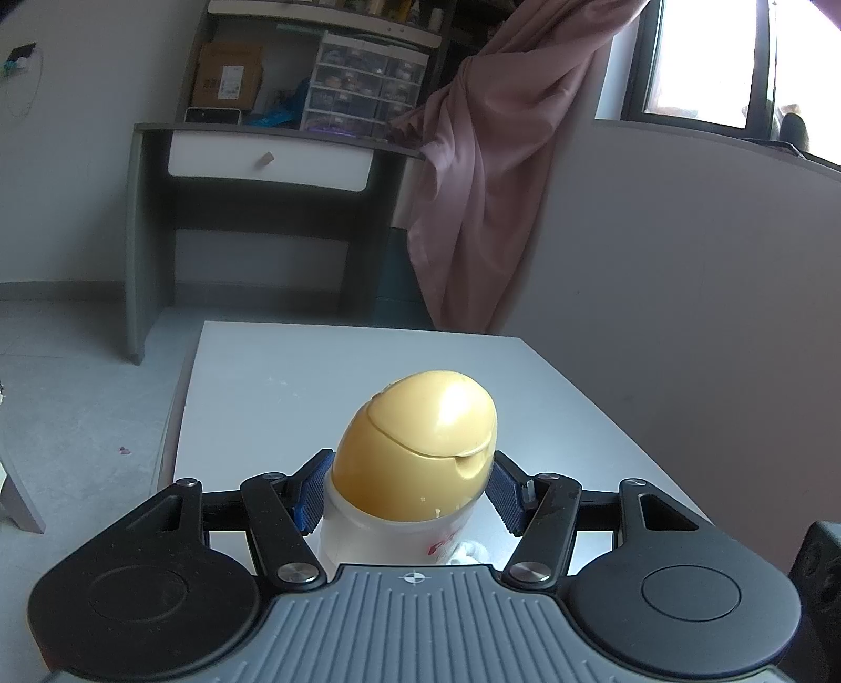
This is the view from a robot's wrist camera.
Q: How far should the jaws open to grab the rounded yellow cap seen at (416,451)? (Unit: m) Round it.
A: About 0.04 m.
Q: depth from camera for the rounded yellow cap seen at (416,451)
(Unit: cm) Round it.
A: 10 cm or so.
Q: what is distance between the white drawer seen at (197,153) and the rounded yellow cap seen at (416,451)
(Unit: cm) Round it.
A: approx 105 cm
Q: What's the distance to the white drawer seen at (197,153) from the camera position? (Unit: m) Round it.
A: 0.79 m.
